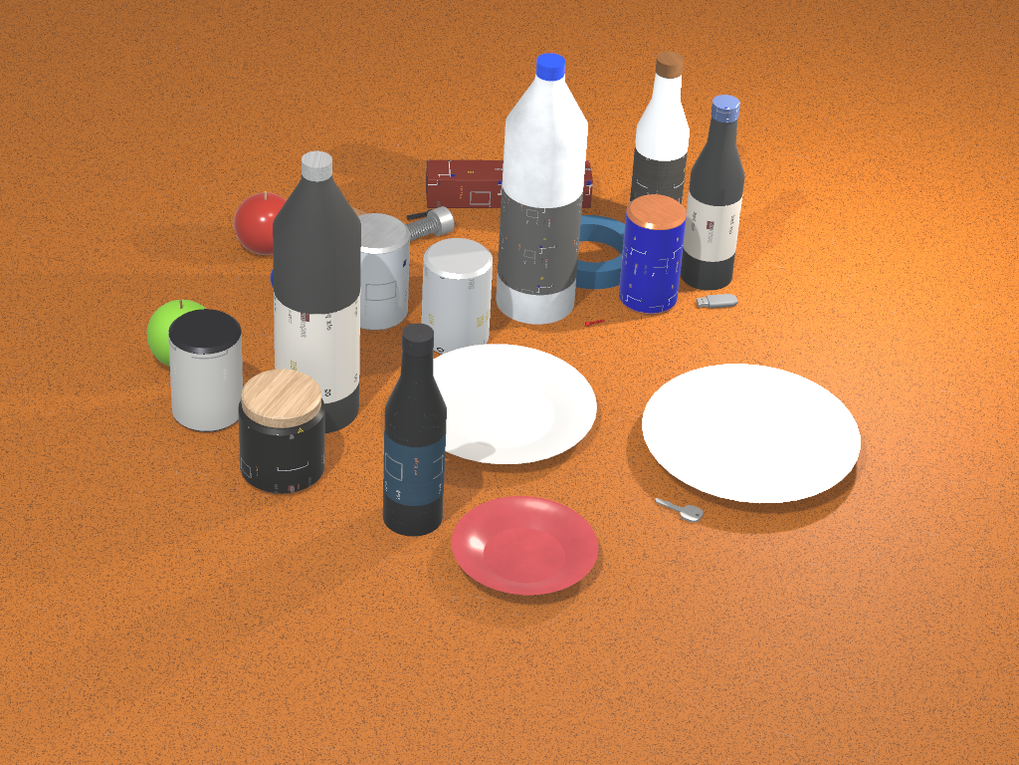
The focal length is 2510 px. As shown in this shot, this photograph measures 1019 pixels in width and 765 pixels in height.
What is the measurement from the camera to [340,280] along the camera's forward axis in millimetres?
2496

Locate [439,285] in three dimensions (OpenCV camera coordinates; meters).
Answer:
(-0.075, -0.103, 2.665)

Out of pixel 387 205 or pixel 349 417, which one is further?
pixel 387 205

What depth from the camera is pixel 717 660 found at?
7.784 feet

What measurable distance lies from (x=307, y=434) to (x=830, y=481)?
1.750 feet

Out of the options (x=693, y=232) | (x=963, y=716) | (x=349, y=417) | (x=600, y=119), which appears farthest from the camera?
(x=600, y=119)

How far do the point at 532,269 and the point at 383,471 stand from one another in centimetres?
36.2

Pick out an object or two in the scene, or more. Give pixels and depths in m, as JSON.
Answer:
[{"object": "bottle", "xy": [319, 289], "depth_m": 2.493}]

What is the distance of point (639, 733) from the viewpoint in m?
2.294

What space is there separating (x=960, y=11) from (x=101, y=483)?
144.6 centimetres

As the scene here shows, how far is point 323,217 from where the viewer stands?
245.9 centimetres

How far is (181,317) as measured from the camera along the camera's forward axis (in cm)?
257.2

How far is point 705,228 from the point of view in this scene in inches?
109.79

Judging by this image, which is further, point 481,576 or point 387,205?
point 387,205

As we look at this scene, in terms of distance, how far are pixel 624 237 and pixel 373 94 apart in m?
0.514

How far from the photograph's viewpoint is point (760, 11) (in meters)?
3.341

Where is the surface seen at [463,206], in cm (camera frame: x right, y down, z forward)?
(-5.4, -20.6, 294.3)

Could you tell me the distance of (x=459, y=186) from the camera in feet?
9.598
